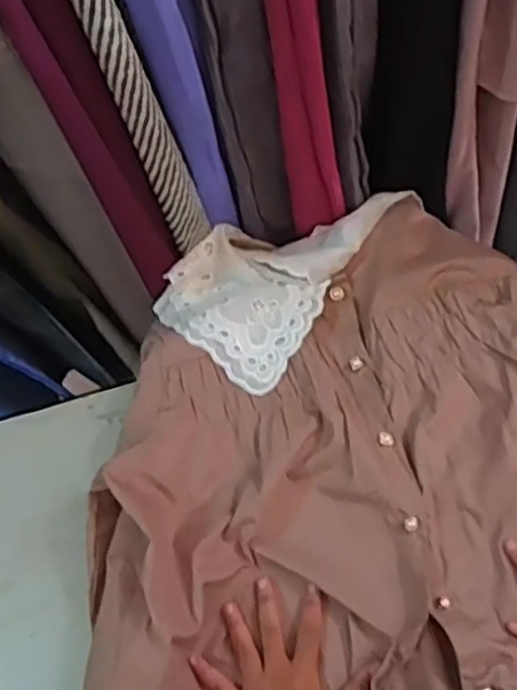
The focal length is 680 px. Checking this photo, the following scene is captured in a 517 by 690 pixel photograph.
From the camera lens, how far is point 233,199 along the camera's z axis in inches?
25.60

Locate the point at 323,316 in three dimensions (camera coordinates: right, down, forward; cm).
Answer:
(6.3, -2.4, 65.4)

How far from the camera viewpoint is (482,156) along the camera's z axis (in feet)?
2.04

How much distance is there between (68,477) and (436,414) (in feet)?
1.08

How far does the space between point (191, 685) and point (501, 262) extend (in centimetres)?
45.4

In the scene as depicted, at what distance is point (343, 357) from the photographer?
2.080ft

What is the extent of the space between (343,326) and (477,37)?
251mm

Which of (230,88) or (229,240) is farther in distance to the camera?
(229,240)

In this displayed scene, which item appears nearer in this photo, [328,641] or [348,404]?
[328,641]

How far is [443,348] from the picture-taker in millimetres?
601

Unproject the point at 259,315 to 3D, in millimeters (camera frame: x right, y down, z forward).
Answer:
(4, -23, 640)

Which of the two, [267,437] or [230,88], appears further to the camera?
[267,437]

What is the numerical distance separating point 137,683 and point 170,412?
0.22 metres

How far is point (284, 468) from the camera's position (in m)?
0.58

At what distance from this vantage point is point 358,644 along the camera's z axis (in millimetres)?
522

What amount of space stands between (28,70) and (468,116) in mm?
324

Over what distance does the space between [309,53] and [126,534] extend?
382mm

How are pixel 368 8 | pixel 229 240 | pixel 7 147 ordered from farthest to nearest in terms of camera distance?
pixel 229 240
pixel 7 147
pixel 368 8

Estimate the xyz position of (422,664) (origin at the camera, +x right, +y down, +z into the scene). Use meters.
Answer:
(0.129, 0.254, 0.498)

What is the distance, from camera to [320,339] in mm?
648

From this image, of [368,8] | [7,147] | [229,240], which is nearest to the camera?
[368,8]

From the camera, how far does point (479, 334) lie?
58.9cm

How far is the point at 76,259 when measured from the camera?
0.68m
